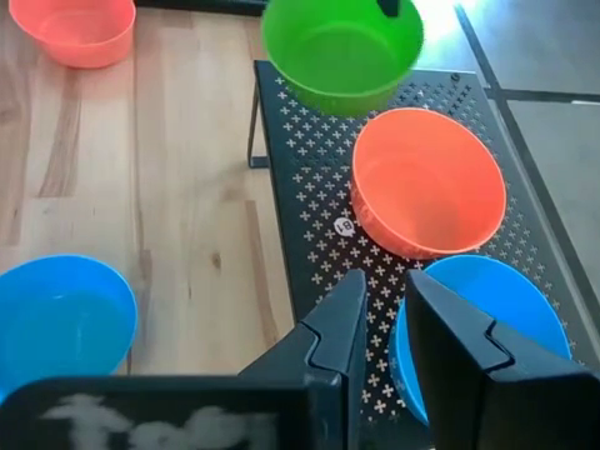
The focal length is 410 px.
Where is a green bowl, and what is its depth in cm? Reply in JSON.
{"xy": [341, 49], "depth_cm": 31.7}
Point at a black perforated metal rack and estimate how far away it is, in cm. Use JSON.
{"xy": [328, 248], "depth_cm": 29.4}
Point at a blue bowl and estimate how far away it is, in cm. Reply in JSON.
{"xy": [48, 324], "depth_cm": 35.1}
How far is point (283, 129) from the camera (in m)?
0.327
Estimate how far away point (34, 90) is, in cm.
44.1
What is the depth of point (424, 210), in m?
0.331
